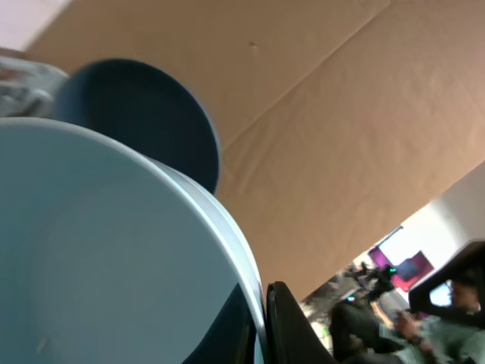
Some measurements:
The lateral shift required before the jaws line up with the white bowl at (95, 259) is 6.6 centimeters to the left.
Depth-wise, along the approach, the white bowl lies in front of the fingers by 3.2 centimeters.
